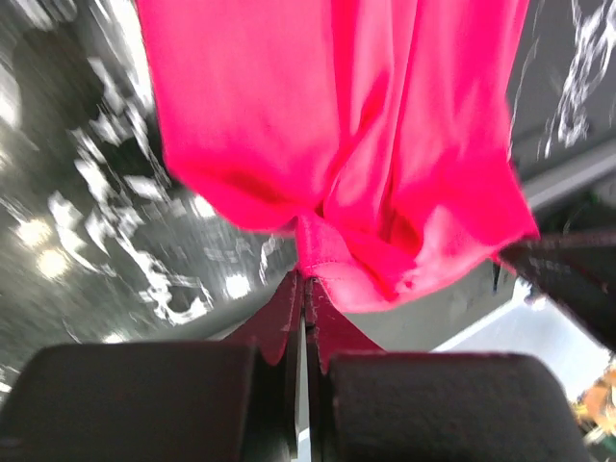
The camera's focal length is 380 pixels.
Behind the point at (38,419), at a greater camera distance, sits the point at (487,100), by 19.2 cm.
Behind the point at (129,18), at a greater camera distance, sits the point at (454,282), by 18.4 cm.
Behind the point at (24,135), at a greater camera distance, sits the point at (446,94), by 7.8 cm.
